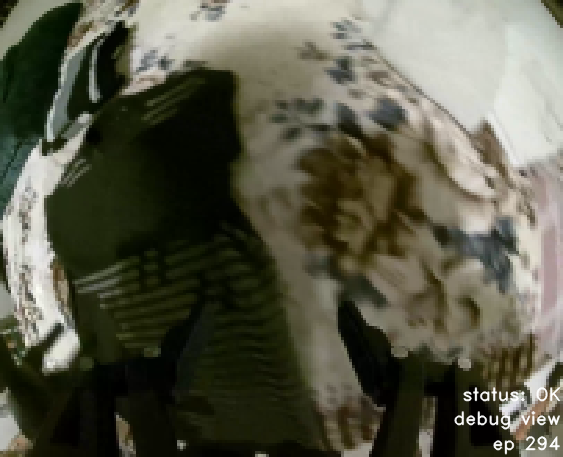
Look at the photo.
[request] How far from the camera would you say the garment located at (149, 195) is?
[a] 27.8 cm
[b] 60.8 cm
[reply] [a] 27.8 cm
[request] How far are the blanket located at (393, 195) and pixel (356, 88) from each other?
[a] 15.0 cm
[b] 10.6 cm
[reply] [a] 15.0 cm
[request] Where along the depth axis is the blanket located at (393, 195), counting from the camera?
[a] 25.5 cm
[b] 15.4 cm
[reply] [a] 25.5 cm
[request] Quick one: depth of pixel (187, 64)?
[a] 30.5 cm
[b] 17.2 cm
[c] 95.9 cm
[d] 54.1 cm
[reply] [a] 30.5 cm
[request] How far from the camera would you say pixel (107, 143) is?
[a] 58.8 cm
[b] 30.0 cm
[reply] [b] 30.0 cm
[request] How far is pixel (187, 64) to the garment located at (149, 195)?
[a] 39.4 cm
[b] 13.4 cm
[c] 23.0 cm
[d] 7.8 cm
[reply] [c] 23.0 cm
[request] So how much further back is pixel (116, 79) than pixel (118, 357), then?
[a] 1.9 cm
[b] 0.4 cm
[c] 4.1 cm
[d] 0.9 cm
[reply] [c] 4.1 cm
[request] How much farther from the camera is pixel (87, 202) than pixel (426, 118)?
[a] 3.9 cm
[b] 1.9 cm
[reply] [a] 3.9 cm
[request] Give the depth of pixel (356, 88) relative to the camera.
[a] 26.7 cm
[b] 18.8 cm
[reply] [a] 26.7 cm
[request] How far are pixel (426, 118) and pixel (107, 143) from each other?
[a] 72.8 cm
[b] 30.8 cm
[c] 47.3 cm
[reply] [c] 47.3 cm
